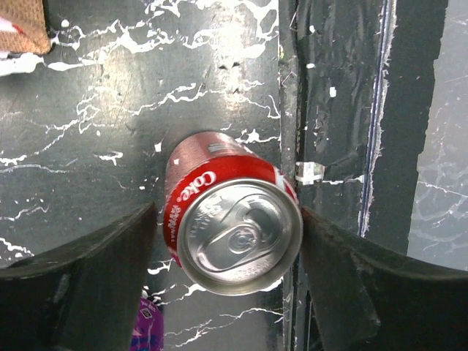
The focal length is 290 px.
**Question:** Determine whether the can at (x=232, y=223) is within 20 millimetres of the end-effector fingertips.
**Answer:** Nope.

